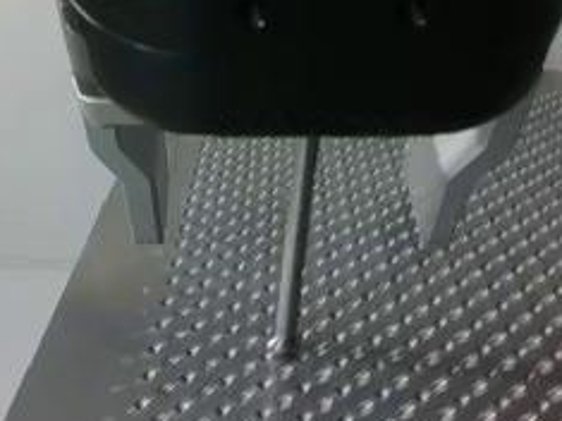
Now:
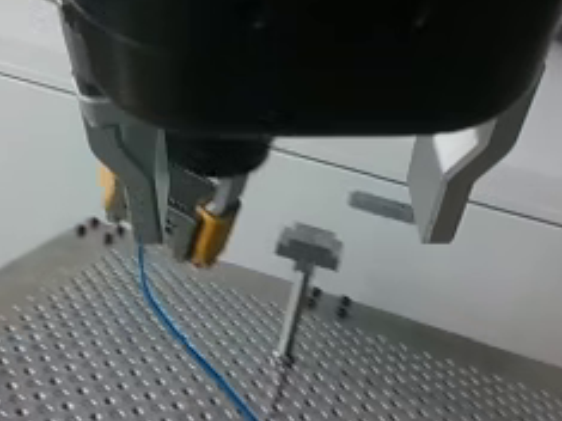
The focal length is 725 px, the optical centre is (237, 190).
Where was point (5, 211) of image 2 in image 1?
[12, 75]
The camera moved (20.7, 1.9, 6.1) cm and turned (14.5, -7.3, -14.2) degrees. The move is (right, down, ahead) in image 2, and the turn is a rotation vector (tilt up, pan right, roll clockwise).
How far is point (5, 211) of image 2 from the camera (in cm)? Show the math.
In image 1: (12, 75)
Lens distortion: small
Corrected for the turn = (12, 75) rotated by (-14.5, 7.3, 14.2) degrees = (123, 220)
Disparity in x = 123 − 5 = 118 px
Pixels from centre = 123 − 237 = -114 px
Depth = (focal length × move right − pixels from centre × move ahead) / disparity = (725 × 20.7 − (-114) × 6.1) / 118 = (15007.5 − (-695.4)) / 118 = 15702.9 / 118 = 133.1 cm
